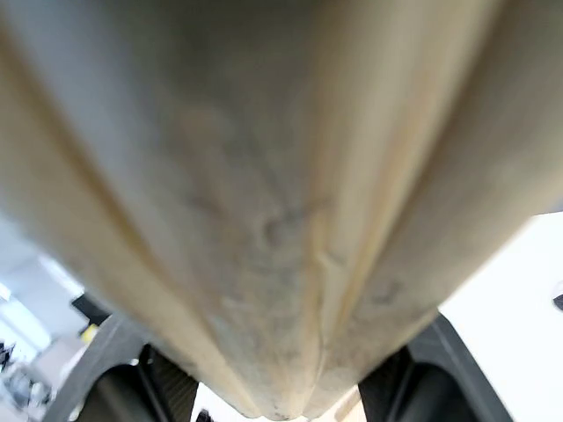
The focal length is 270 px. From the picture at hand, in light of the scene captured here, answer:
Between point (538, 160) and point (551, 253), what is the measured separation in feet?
1.232

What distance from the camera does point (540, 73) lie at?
0.035 m

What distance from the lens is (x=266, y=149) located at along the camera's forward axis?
4.1 cm

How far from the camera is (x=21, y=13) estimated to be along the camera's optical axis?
1.29 inches

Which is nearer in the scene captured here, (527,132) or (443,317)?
(527,132)

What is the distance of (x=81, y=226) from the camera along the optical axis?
44 millimetres

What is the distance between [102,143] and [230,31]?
0.084 ft

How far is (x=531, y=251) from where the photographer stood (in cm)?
31.8

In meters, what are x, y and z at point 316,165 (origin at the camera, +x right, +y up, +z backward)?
(0.006, 0.010, -0.042)

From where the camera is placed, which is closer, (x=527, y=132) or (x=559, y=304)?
(x=527, y=132)

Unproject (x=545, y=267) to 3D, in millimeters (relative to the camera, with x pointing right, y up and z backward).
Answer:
(293, -44, -291)

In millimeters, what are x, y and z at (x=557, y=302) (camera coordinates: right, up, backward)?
(271, -73, -256)

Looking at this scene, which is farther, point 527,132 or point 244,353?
point 244,353

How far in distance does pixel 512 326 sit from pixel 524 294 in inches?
1.72

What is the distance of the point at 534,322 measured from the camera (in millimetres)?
257

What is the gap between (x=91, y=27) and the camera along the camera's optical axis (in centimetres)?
3.4

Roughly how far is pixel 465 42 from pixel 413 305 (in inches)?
1.79

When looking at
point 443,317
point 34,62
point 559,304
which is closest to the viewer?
point 34,62

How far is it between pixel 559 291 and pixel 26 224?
394 millimetres

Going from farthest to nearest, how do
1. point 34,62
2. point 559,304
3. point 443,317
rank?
point 559,304, point 443,317, point 34,62

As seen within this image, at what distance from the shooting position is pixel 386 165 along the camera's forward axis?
0.042 meters

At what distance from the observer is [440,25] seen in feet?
0.114
